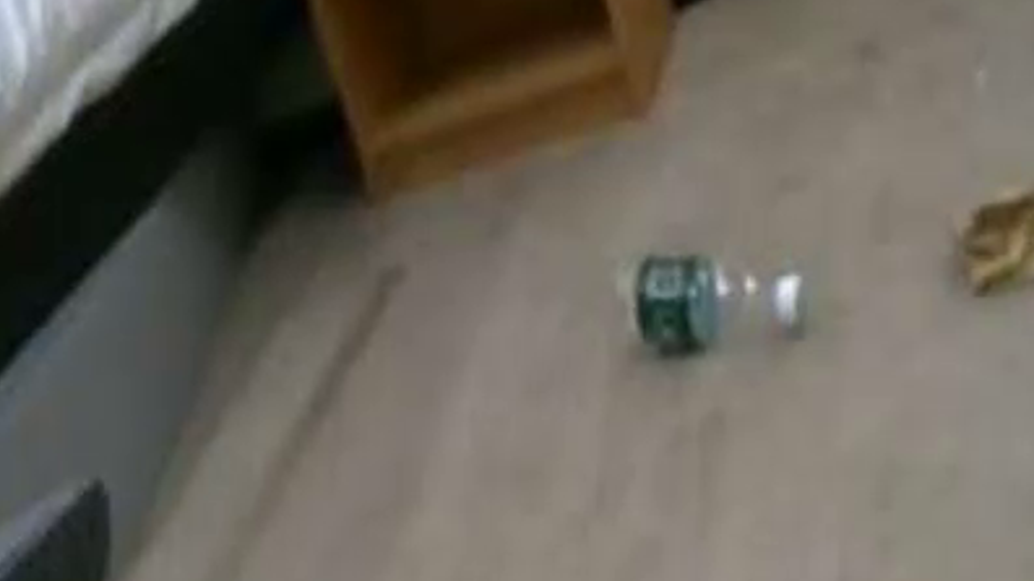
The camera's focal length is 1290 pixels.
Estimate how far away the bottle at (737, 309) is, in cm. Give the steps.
True size ~ 15.3 cm
Edges: (630, 304), (804, 313)
Size in pixels = sqrt((804 - 630)**2 + (313 - 304)**2) = 174 px
Depth = focal length * true size / size in pixels = 1290 * 15.3 / 174 = 113.4 cm
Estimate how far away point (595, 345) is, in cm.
124.5
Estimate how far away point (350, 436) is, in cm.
130.6
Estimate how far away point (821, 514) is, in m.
0.917
